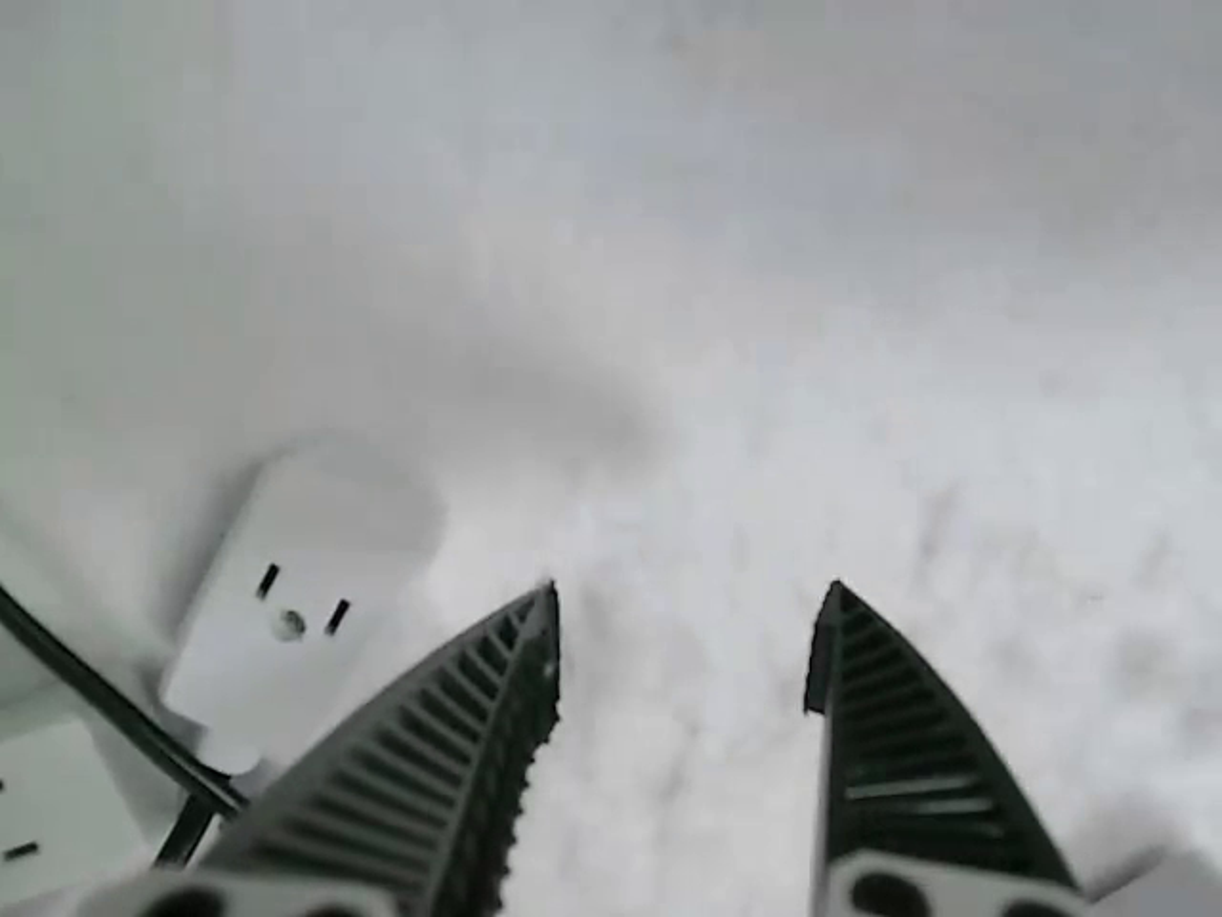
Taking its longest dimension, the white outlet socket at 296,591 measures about 0.057m.
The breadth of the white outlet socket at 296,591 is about 0.027m.
